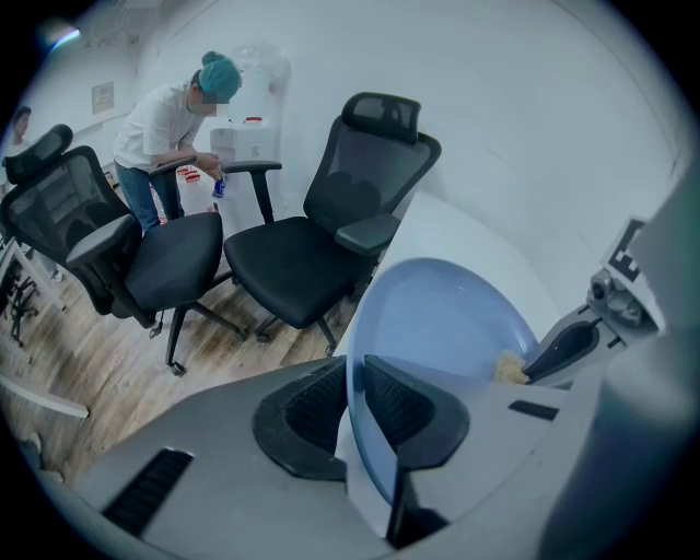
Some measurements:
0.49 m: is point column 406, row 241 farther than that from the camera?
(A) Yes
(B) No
(B)
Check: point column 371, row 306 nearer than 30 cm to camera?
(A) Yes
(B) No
(A)
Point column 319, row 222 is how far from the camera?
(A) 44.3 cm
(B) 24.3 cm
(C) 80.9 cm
(C)
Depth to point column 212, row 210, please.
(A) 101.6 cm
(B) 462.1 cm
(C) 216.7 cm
(A)
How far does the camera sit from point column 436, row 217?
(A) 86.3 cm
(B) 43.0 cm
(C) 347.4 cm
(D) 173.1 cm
(B)
